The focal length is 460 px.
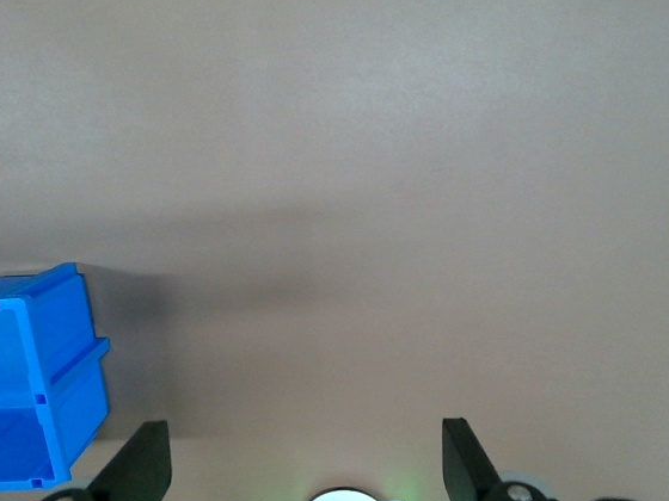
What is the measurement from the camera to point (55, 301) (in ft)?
1.909

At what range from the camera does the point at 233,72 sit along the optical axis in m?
0.578

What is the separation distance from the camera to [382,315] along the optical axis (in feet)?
2.154

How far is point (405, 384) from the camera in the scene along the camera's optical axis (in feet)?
2.244

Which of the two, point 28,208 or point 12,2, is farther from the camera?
point 28,208

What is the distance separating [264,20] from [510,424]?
662mm

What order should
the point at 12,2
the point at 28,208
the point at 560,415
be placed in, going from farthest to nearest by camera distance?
the point at 560,415, the point at 28,208, the point at 12,2

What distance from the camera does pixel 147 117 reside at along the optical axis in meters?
0.597

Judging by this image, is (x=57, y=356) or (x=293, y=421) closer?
(x=57, y=356)

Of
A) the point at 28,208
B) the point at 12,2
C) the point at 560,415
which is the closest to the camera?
the point at 12,2

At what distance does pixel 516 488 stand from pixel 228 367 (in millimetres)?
630

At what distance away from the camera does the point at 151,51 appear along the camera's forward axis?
0.576 meters

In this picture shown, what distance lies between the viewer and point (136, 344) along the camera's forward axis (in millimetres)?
683

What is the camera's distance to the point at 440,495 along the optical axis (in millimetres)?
734

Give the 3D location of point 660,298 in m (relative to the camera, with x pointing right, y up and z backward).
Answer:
(0.454, -0.068, -0.635)

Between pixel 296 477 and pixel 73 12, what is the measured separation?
727mm

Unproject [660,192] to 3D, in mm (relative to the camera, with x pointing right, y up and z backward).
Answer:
(426, 76, -597)

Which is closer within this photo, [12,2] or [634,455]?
[12,2]

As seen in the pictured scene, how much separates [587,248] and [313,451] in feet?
1.649

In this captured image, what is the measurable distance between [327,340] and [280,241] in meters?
0.161

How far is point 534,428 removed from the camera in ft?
2.281

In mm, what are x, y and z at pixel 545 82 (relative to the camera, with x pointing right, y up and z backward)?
(260, 207, -568)

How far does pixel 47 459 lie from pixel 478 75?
0.726m
